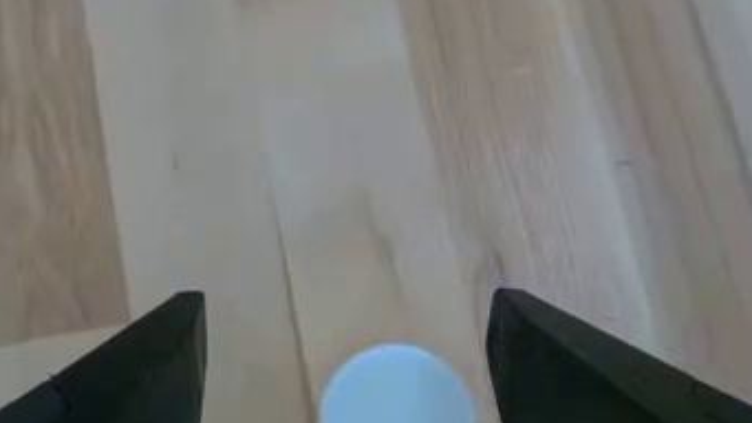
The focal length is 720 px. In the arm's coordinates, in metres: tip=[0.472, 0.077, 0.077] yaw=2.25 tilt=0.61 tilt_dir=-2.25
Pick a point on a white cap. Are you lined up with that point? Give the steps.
White cap: pixel (395, 404)
Where the gripper would land if lowered straight down: (369, 341)
Error right in the image: about 0.006 m
Error up in the image: about -0.013 m
Image right, in the arm's axes = (cos(yaw), sin(yaw)) = (cos(2.25), sin(2.25)) = (-0.628, 0.778)
Image up, in the arm's axes = (-sin(yaw), cos(yaw)) = (-0.778, -0.628)
Move = error right * image right + error up * image up = 0.006 * (-0.628, 0.778) + (-0.013) * (-0.778, -0.628) = (0.006, 0.013) m
New position = tip + move = (0.472, 0.077) + (0.006, 0.013) = (0.478, 0.090) m
Length of the move = sqrt(0.006^2 + 0.013^2) = 0.014 m
Lined up (within 0.02 m)? 0.014 < 0.02, so yes
